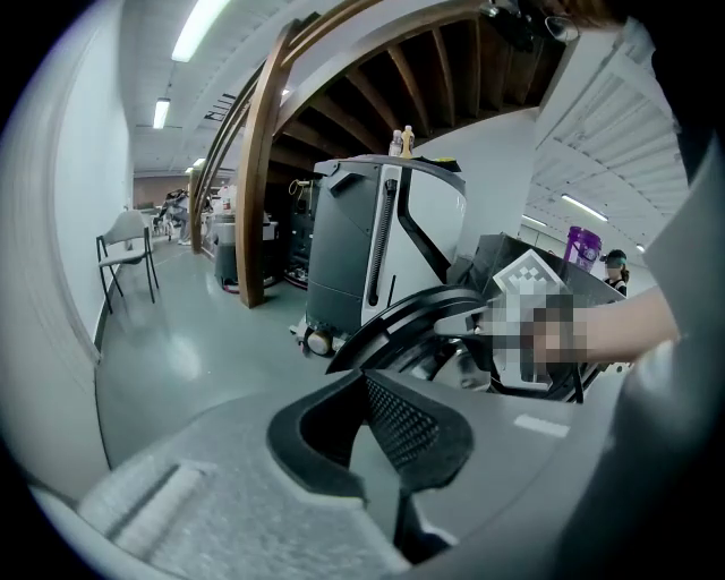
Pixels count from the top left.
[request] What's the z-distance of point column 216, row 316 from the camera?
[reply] Its depth is about 1.063 m.
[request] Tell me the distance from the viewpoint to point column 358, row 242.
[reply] 0.688 m from the camera.
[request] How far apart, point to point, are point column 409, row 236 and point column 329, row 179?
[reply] Roughly 0.415 m in a straight line.
